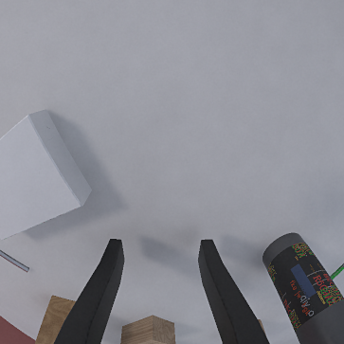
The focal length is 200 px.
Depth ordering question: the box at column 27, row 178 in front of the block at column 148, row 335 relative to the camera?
yes
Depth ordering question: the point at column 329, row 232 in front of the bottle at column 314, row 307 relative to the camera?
no
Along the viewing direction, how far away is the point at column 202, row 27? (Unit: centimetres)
Roughly 9.2 centimetres from the viewpoint.
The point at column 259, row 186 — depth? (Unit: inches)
About 5.3 inches.
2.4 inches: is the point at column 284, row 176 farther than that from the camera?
yes
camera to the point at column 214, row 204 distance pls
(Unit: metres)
That's 0.139 metres.
